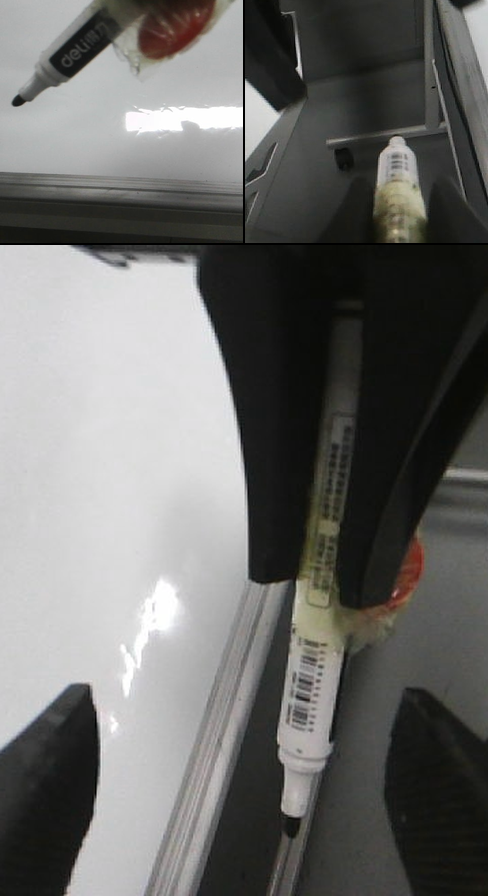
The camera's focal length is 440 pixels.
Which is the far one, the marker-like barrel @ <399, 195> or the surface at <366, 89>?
The surface at <366, 89>
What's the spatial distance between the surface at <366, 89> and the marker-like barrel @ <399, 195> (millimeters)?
About 1392 mm
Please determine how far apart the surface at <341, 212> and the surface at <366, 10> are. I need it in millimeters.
About 1073 mm
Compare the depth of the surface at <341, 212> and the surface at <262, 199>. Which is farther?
The surface at <262, 199>
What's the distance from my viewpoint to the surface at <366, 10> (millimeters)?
About 1123 mm
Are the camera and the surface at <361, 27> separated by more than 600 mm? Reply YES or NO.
YES
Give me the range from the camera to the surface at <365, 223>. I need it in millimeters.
About 90 mm
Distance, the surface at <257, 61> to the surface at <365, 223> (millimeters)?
About 54 mm
